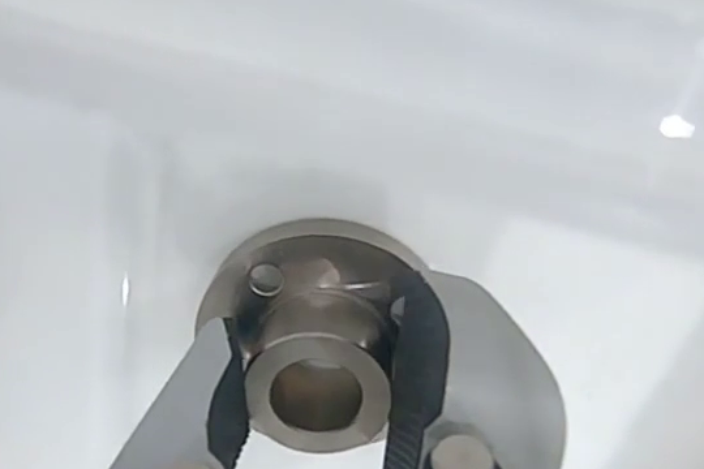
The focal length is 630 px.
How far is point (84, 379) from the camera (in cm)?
16.1
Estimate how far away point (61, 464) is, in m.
0.18
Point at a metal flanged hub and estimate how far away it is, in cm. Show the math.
Location: (305, 289)
Edge pixels: (276, 440), (325, 220)
Apparent size = √((325 - 276)² + (440 - 220)²) = 225 px
True size ≈ 4.5 cm
Depth = focal length · true size / apparent size = 630 · 4.5 / 225 = 12.6 cm
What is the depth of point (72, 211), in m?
0.14
